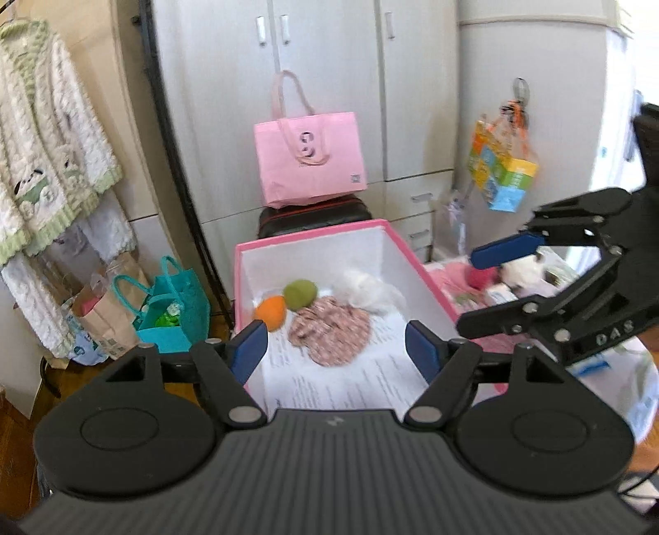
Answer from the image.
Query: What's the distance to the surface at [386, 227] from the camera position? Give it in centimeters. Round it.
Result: 41 centimeters.
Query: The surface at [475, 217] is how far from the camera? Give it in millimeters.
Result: 1182 millimeters.
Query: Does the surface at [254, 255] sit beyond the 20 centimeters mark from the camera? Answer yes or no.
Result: Yes.
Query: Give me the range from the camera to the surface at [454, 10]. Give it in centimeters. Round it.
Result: 81 centimeters.
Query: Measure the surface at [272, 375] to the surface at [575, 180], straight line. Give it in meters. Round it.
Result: 0.86 meters.
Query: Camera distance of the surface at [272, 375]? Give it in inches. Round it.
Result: 14 inches.
